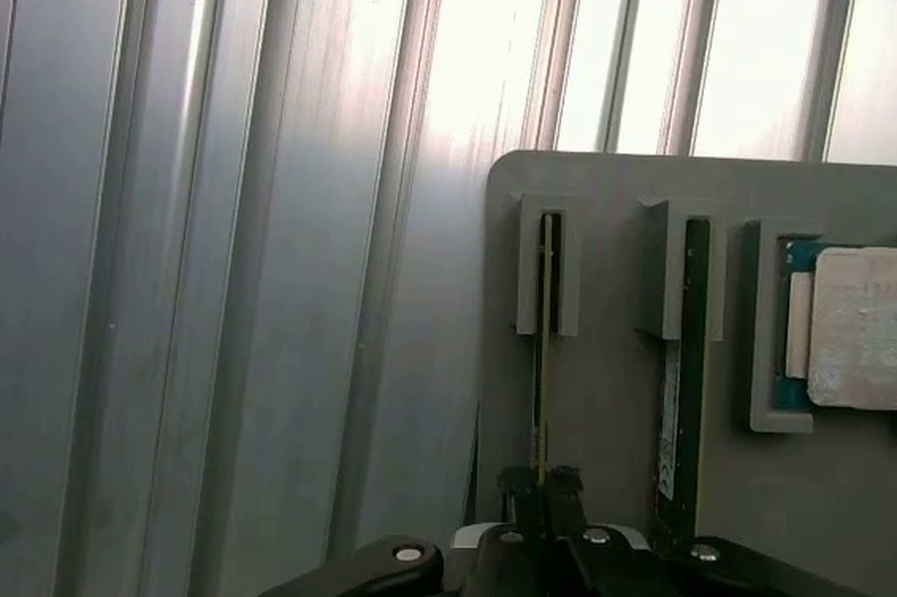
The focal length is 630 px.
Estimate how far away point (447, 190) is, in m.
0.182
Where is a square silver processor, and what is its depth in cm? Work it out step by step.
Location: (881, 298)
Edge pixels: (876, 408), (887, 249)
Size in pixels = √((887 − 876)² + (408 − 249)²) = 159 px
Real size ≈ 4.3 cm
Distance from the camera = focal length × real size / size in pixels = 630 × 4.3 / 159 = 17.0 cm
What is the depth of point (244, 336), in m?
0.184
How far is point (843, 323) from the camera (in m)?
0.165
